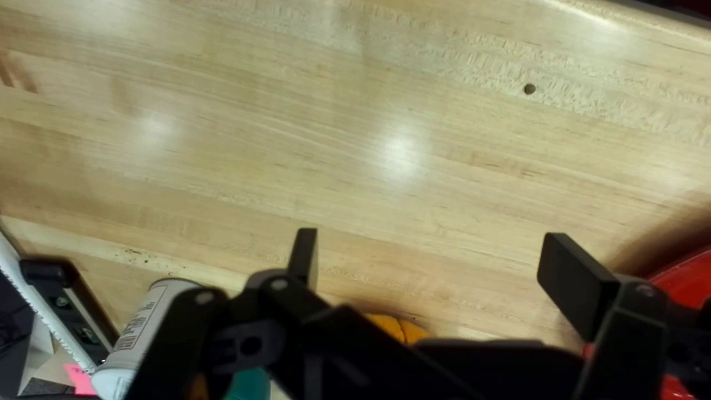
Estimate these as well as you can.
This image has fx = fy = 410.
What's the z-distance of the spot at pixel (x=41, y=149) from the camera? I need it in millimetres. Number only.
285
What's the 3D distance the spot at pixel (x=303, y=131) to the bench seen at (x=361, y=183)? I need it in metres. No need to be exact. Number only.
0.05
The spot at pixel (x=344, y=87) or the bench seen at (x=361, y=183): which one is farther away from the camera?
bench seen at (x=361, y=183)
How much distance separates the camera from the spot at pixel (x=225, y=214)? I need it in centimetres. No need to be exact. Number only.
31
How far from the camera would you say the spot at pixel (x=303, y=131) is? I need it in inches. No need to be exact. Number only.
10
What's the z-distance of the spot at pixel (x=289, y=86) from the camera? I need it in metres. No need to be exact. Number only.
0.23
